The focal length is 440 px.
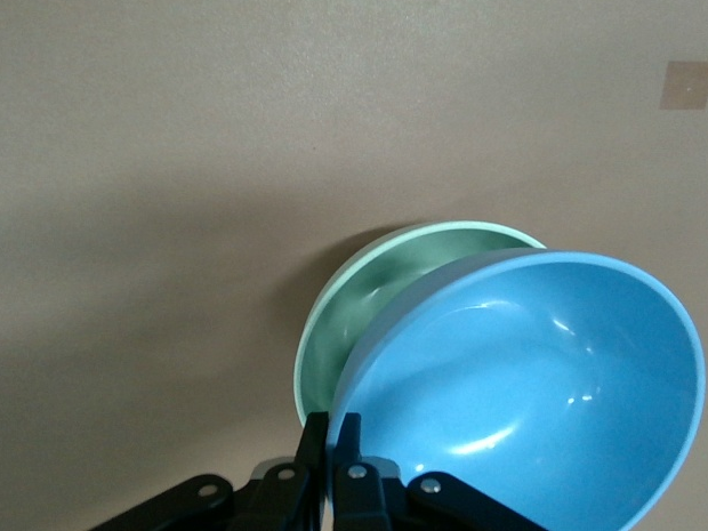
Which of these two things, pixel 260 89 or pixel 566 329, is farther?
pixel 260 89

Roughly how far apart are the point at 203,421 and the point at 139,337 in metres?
0.058

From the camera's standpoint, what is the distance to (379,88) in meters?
0.205

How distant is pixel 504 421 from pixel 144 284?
17.2cm

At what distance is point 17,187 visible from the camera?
0.620 feet

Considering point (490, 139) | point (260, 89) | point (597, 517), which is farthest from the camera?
point (490, 139)

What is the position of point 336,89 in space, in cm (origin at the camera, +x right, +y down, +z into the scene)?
(-0.8, -8.0, 20.2)

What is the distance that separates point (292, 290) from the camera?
22.6cm

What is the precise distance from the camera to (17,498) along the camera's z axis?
231 millimetres

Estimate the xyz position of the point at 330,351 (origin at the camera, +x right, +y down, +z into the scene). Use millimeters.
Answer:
(-11, 40, 206)

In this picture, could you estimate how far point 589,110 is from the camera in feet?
0.747

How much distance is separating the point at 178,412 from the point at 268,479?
5.48 inches

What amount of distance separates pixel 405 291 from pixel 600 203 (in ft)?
0.547

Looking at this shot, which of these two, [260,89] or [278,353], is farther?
[278,353]

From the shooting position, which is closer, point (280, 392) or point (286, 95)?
point (286, 95)

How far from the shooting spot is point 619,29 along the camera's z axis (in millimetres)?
218

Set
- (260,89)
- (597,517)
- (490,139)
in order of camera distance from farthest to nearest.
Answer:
(490,139), (260,89), (597,517)

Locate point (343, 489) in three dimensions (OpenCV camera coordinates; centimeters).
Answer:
(-0.3, 5.5, 10.8)

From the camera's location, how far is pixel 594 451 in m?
0.159

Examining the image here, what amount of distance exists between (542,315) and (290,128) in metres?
0.134

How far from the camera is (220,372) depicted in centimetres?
23.2

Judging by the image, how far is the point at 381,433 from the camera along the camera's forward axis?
0.167 metres

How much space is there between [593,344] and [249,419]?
177mm
